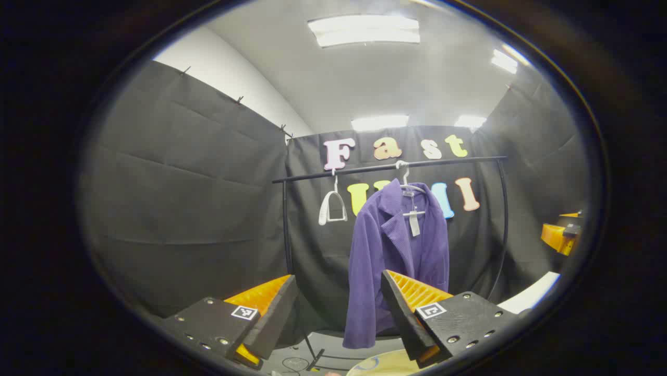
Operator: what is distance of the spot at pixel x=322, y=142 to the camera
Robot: 1.83 m
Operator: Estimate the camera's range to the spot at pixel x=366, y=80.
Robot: 2.13 m
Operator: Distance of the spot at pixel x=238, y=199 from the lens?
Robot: 1.12 m
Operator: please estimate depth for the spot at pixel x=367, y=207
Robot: 0.55 m
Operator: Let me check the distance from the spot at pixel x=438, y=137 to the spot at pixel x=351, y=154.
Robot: 1.04 m
